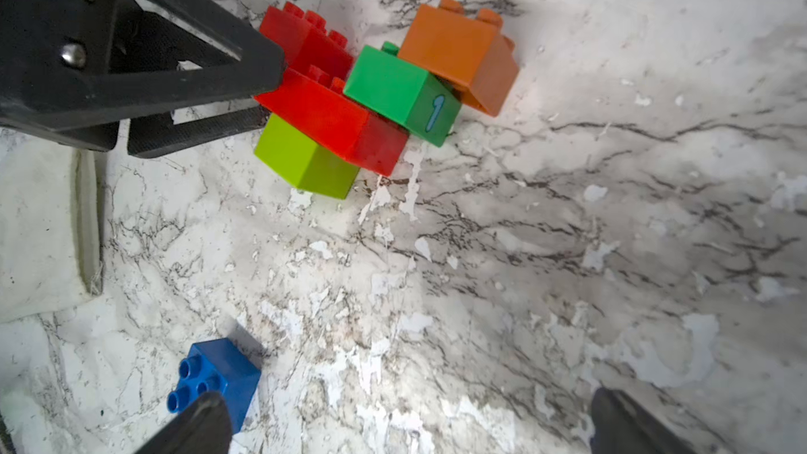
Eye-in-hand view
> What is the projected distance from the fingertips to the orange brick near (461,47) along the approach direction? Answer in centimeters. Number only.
7.0
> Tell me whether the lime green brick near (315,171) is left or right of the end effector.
left
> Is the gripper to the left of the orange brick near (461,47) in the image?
yes
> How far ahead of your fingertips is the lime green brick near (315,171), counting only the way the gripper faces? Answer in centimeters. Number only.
8.1
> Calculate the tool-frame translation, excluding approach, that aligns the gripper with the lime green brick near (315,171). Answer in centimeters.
3.6 to the left and 2.7 up
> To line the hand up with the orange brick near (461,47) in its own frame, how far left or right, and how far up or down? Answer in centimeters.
1.9 to the right and 7.2 up
